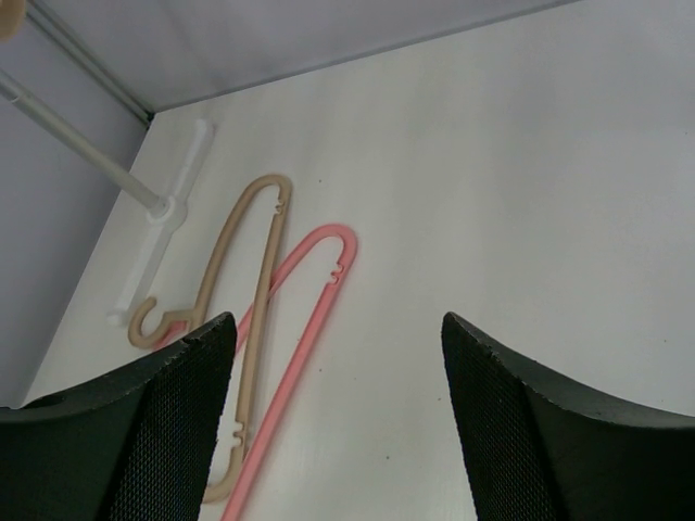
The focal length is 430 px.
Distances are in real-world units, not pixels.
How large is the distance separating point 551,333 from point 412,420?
5.77 inches

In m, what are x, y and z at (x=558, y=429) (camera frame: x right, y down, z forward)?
(0.034, 0.027, 0.069)

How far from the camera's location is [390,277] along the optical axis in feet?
1.530

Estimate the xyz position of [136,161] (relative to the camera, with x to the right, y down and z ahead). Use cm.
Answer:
(-40.3, -19.6, 80.6)

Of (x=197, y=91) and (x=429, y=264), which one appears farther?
(x=197, y=91)

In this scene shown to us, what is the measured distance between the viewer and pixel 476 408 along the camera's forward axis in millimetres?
110

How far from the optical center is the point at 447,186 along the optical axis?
0.492m

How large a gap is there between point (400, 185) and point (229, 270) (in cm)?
25.0

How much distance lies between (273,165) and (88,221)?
1.350ft

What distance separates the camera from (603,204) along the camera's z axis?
0.409m

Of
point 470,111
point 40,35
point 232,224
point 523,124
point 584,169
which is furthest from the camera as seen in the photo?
point 40,35

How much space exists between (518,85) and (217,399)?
533 mm

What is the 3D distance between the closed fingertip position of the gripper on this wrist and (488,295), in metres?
0.299

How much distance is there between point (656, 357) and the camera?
335 millimetres

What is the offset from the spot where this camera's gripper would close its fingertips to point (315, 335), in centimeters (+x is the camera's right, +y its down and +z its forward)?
(-3.1, 5.8, 31.2)

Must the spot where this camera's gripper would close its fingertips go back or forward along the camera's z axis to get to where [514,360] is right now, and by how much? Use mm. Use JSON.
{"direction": "back", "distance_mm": 49}

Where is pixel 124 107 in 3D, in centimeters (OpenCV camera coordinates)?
(-45.9, -32.1, 86.7)

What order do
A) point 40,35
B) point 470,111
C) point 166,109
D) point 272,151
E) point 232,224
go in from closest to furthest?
point 470,111
point 232,224
point 272,151
point 40,35
point 166,109

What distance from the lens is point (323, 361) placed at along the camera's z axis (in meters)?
0.451

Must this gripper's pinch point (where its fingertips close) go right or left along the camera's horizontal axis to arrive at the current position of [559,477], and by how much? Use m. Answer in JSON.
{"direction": "right", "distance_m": 0.038}

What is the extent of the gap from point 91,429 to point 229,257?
0.531m

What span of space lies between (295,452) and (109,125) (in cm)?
75.3

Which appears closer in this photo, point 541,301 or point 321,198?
point 541,301

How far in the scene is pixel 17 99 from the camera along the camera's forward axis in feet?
1.515

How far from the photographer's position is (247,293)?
0.538m

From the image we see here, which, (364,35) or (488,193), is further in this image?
(364,35)

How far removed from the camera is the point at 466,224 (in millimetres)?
459
